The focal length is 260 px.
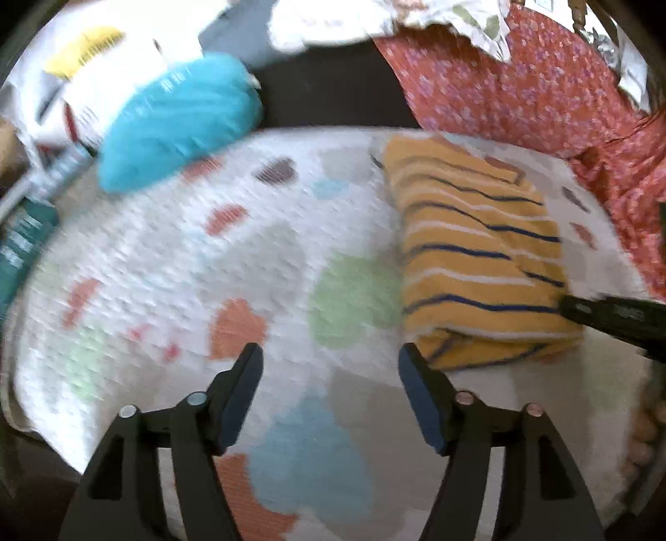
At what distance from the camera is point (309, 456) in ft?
0.459

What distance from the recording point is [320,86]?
43.5 centimetres

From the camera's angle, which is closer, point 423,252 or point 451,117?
point 423,252

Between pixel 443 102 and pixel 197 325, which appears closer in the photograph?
pixel 197 325

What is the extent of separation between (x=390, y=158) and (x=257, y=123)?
1.191 feet

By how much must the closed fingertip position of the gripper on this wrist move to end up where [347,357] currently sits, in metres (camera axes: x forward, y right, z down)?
(0.053, 0.013, 0.023)

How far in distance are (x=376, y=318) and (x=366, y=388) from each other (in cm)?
5.8

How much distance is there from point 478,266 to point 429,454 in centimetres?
13.8

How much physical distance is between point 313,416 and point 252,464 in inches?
2.28

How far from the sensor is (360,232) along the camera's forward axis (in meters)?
0.267

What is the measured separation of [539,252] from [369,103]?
45.9cm

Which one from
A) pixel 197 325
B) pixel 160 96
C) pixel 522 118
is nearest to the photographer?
pixel 197 325

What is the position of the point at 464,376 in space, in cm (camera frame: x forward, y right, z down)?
(16.5, 10.1, 7.3)

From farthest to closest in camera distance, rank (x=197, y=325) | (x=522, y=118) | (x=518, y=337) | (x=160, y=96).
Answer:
(x=522, y=118), (x=160, y=96), (x=197, y=325), (x=518, y=337)

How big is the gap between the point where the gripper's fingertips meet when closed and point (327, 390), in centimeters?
5.8

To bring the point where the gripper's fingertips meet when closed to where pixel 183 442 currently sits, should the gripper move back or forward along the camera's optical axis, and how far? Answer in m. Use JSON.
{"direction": "back", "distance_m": 0.079}

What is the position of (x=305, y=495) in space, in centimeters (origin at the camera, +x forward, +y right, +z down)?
(12.3, -1.6, 14.1)

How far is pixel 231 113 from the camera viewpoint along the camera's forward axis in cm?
38.1

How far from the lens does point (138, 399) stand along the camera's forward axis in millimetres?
160

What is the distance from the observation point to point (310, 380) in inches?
6.89

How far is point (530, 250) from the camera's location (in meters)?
0.177

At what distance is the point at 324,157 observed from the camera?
38.6 cm

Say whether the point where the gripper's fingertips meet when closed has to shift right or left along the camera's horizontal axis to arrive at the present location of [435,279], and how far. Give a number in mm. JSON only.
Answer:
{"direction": "right", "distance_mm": 71}

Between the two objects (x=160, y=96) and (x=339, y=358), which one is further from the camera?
(x=160, y=96)

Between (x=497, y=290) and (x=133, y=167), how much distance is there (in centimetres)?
56.5

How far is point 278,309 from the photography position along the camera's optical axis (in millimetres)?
216

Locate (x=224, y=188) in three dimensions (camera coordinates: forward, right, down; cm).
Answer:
(36.0, -16.6, -14.4)
